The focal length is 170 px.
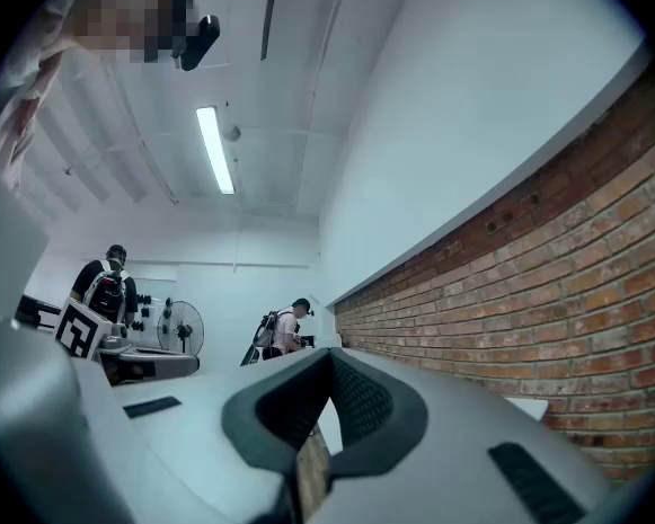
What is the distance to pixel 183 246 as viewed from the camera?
8.332 feet

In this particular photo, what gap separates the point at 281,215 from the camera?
3168mm

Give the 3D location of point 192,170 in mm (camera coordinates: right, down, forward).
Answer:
(-2168, -1468, 2157)

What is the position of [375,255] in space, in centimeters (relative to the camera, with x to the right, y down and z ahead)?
(32.0, -4.6, 109.7)

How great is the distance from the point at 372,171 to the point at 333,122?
3.308ft

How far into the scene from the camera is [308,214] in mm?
3157

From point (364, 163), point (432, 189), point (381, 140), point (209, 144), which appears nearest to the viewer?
point (432, 189)

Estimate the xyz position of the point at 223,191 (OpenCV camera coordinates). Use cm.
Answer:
(-150.3, -103.2, 217.7)

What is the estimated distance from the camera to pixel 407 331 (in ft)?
3.026

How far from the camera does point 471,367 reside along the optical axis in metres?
0.485

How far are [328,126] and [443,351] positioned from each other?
7.336ft

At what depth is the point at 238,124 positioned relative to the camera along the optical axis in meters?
1.488

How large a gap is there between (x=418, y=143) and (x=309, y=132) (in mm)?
1493

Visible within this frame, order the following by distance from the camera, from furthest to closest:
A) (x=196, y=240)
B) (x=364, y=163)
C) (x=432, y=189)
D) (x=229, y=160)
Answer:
1. (x=196, y=240)
2. (x=229, y=160)
3. (x=364, y=163)
4. (x=432, y=189)

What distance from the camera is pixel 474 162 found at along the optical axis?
0.413 meters

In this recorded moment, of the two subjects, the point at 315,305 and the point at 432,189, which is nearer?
the point at 432,189

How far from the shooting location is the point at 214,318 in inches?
90.57

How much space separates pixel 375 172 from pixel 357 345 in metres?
1.580

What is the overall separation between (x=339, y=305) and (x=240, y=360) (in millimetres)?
1676

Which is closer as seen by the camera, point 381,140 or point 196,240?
point 381,140

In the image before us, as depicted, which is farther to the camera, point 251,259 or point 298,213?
point 298,213

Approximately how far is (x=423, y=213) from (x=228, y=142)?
7.690ft

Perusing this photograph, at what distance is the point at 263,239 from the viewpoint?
9.630 feet
